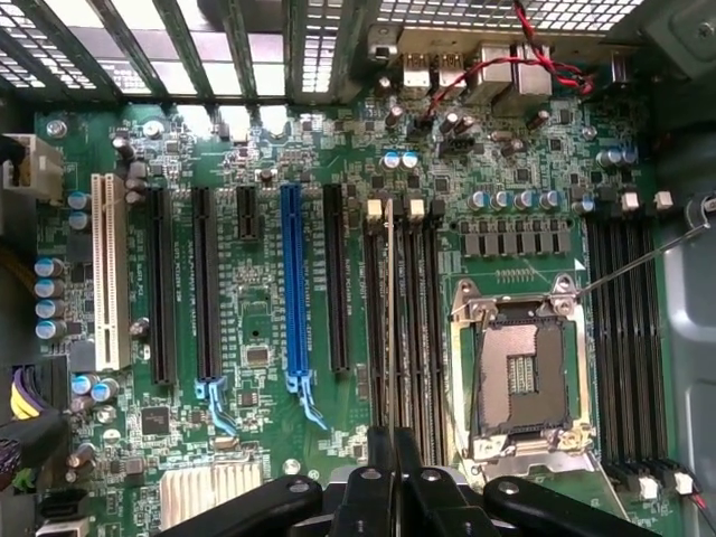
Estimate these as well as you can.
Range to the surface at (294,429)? 21.3 cm.
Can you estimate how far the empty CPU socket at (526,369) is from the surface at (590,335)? 4.2 cm.
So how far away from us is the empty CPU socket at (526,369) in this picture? 23.1 cm.
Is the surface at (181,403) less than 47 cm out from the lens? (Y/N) Y.
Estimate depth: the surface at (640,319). 23.9 cm.
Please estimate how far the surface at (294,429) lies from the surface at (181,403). 5.5 cm.
